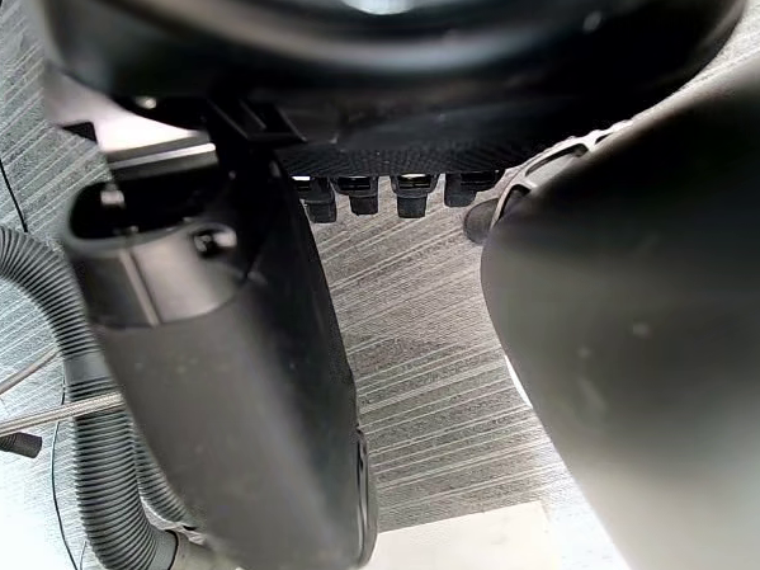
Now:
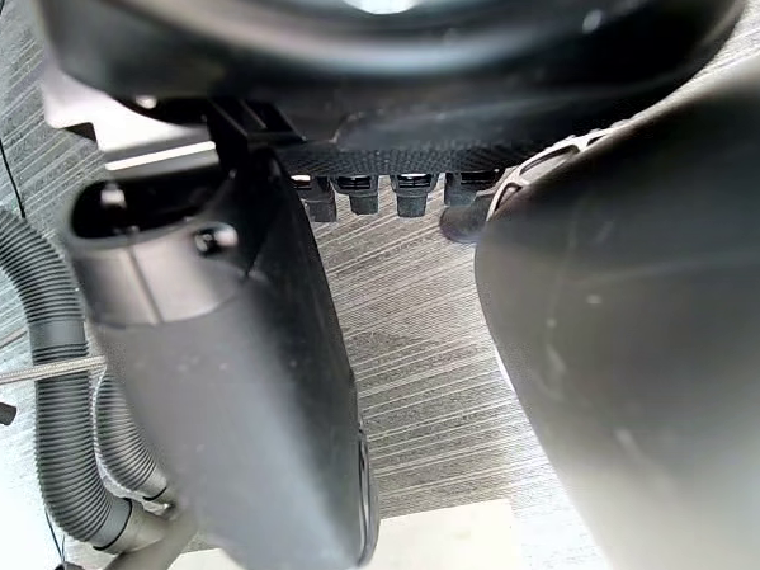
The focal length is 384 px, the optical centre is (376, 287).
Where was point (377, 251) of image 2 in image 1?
[399, 257]
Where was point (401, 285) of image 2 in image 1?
[424, 289]
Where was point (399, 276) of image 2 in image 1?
[422, 281]
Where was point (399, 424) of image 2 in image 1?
[426, 431]
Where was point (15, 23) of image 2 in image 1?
[11, 35]
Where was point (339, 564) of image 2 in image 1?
on the gripper
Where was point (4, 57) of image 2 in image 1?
out of view
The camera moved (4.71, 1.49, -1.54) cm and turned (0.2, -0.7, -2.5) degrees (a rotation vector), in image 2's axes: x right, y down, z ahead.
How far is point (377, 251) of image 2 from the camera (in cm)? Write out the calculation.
Match in image 1: (399, 257)
Lens distortion: small
Corrected for the turn = (399, 257) rotated by (-0.2, 0.7, 2.5) degrees = (405, 259)
Disparity in x = 405 − 377 = 28 px
Pixels from centre = 405 − 376 = 29 px
Depth = (focal length × move right − pixels from centre × move ahead) ÷ disparity = (384 × 4.71 − 29 × (-1.54)) ÷ 28 = (1808.64 − (-44.66)) ÷ 28 = 1853.3 ÷ 28 = 66.2 cm
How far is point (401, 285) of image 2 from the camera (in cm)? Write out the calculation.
Match in image 1: (424, 289)
Lens distortion: small
Corrected for the turn = (424, 289) rotated by (-0.2, 0.7, 2.5) degrees = (429, 293)
Disparity in x = 429 − 401 = 28 px
Pixels from centre = 429 − 376 = 53 px
Depth = (focal length × move right − pixels from centre × move ahead) ÷ disparity = (384 × 4.71 − 53 × (-1.54)) ÷ 28 = (1808.64 − (-81.62)) ÷ 28 = 1890.26 ÷ 28 = 67.5 cm
